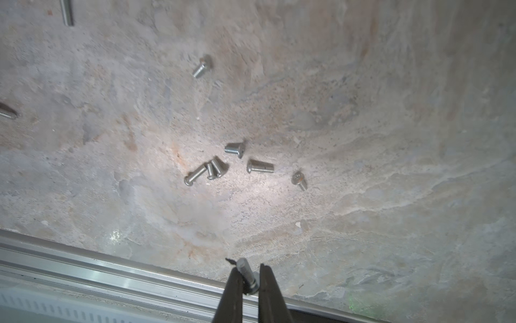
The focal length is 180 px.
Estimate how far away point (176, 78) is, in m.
0.139
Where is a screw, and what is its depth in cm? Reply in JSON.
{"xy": [189, 178], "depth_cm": 16.4}
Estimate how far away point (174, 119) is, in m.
0.151
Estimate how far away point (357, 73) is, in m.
0.130
